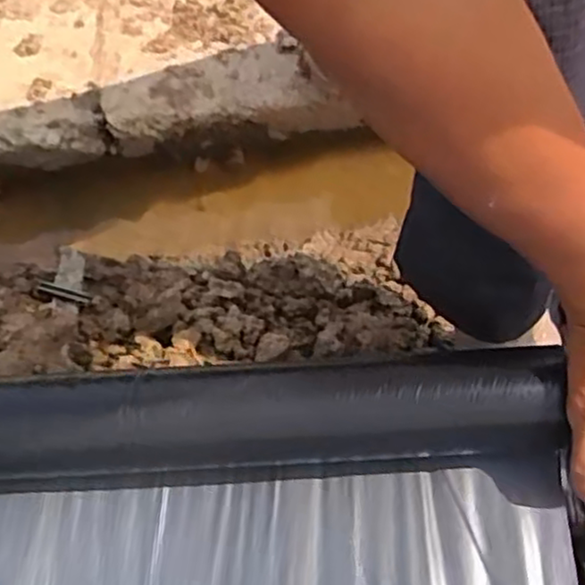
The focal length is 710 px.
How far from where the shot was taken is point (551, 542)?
0.394 m

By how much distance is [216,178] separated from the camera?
3.332 ft

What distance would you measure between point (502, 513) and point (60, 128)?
2.561 ft

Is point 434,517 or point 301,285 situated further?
point 301,285

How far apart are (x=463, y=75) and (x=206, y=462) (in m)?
0.278

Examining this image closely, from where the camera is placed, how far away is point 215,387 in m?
0.430

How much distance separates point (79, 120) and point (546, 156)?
31.18 inches

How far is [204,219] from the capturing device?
3.277 ft

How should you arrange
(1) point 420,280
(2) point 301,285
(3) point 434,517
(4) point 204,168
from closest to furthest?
(3) point 434,517 < (1) point 420,280 < (2) point 301,285 < (4) point 204,168

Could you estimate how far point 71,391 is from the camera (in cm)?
44.3

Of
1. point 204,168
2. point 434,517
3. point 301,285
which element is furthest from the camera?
point 204,168

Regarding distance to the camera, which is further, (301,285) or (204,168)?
(204,168)

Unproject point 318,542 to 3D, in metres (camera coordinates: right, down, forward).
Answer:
(0.016, 0.155, 0.424)

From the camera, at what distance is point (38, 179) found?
3.482ft

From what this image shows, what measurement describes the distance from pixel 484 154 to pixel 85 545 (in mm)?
338

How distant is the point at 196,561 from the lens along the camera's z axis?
434 mm

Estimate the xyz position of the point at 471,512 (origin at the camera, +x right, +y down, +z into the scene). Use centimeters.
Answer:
(11.0, 13.6, 41.6)

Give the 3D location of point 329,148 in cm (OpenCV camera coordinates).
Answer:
(5.3, -18.3, 97.8)

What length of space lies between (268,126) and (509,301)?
0.569 metres

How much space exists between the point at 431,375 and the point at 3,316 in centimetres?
49.5

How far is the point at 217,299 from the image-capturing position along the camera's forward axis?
73.8 cm

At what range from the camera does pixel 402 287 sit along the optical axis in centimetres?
72.3
